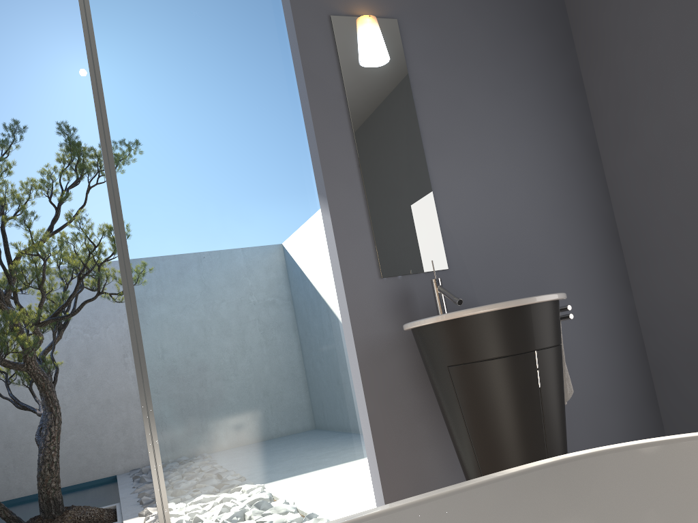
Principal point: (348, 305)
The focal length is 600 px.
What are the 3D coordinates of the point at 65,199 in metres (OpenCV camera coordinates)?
(-2.18, -0.81, 4.62)

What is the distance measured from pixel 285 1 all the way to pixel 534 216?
1.61 meters

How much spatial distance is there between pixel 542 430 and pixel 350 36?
1.98 metres

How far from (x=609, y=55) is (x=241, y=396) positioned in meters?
2.60

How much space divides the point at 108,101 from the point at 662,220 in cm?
268

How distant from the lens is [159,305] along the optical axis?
2.47m

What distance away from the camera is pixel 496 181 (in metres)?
3.06

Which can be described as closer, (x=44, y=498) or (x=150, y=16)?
(x=150, y=16)

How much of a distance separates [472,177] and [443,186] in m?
0.18

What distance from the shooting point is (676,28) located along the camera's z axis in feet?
9.33

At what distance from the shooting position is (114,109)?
2523 millimetres

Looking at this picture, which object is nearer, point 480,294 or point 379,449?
point 379,449

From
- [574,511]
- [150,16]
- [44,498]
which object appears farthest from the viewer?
[44,498]

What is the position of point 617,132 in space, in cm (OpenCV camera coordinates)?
(144, -93, 323)

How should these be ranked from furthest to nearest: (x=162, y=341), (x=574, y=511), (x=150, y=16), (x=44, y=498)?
(x=44, y=498), (x=150, y=16), (x=162, y=341), (x=574, y=511)

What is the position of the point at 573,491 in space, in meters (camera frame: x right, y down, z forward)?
(0.38, 0.32, 1.02)

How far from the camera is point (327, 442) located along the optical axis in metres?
2.64

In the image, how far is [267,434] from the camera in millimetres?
2549

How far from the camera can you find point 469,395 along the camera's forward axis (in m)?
2.19

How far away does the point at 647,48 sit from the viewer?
9.84 feet

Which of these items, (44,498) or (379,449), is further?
(44,498)

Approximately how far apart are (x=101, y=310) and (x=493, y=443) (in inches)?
269

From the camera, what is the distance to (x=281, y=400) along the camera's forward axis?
2.59 m
